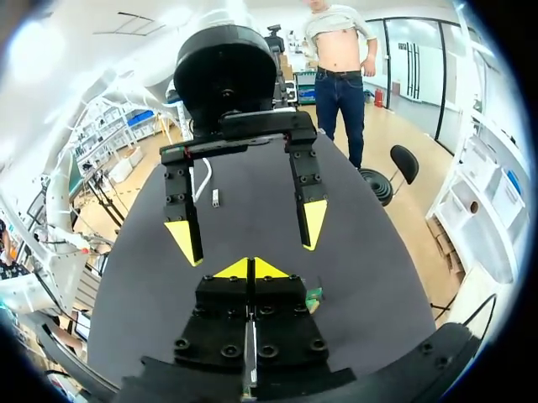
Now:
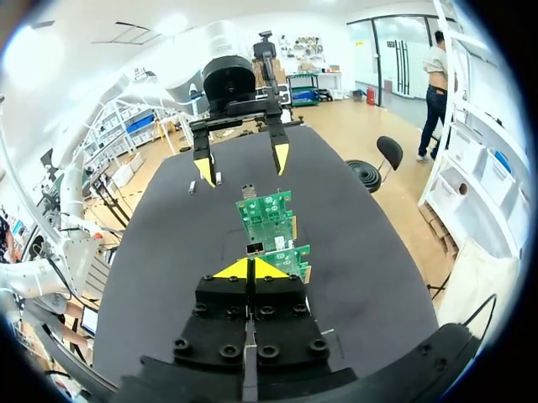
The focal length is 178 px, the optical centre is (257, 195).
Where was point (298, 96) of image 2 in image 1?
[305, 94]
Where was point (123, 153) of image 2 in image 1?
[122, 146]
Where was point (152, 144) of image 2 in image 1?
[153, 138]
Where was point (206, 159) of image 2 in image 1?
[185, 219]
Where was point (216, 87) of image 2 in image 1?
[200, 86]
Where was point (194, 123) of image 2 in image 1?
[169, 149]
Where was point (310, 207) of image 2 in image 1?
[329, 250]
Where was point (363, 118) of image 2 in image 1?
[370, 121]
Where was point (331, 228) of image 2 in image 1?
[353, 280]
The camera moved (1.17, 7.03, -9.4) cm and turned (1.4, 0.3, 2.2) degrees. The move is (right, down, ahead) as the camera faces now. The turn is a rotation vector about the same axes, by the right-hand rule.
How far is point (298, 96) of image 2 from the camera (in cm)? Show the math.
Match in image 1: (305, 94)
Lens distortion: too large to triangulate
Estimated depth ≈ 306.2 cm
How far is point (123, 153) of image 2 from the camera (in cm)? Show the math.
Match in image 1: (122, 146)
Lens distortion: too large to triangulate
Estimated depth ≈ 370.4 cm
